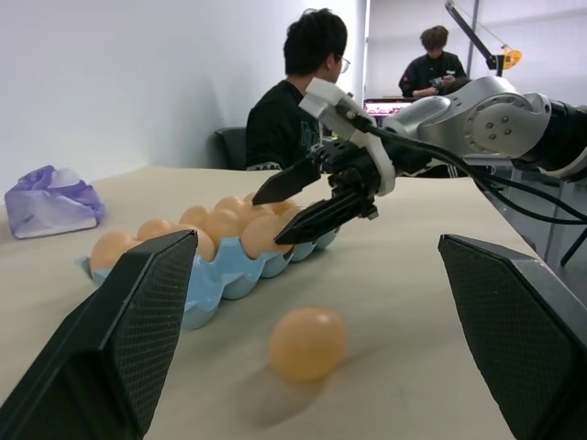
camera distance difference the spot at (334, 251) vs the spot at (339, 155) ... 2.5 inches
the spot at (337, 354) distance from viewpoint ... 7.8 inches
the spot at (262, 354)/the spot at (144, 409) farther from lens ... The spot at (262, 354)
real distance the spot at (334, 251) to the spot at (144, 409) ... 12.3 inches
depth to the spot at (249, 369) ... 8.0 inches
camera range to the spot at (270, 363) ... 8.2 inches
